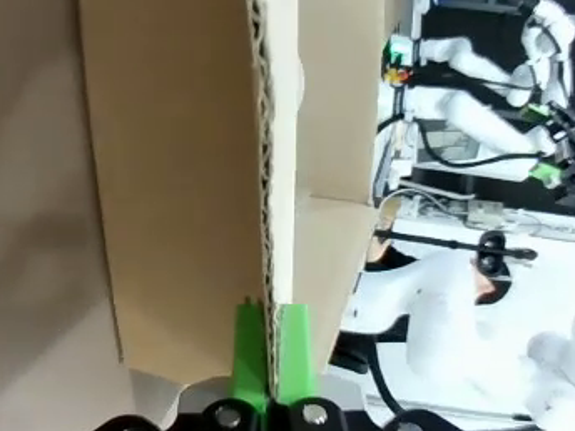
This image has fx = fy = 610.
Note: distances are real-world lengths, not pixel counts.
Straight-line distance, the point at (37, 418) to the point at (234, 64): seven inches.
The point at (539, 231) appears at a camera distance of one hundred ninety-eight inches.
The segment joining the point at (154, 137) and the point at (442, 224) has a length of one hundred eighty-eight inches.
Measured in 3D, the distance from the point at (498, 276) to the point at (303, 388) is eighty-three inches.
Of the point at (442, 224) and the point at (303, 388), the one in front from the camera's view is the point at (303, 388).
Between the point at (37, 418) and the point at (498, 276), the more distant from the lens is the point at (498, 276).
